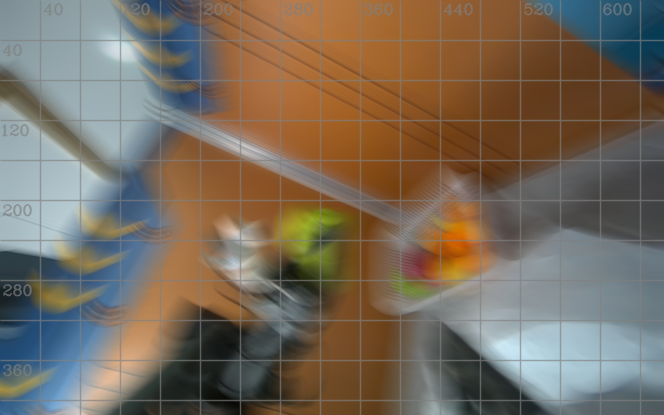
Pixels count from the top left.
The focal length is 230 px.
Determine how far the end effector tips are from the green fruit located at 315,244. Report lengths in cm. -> About 14.2 cm
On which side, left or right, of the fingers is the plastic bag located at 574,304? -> Right
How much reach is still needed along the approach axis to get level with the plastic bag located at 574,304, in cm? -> About 6.2 cm
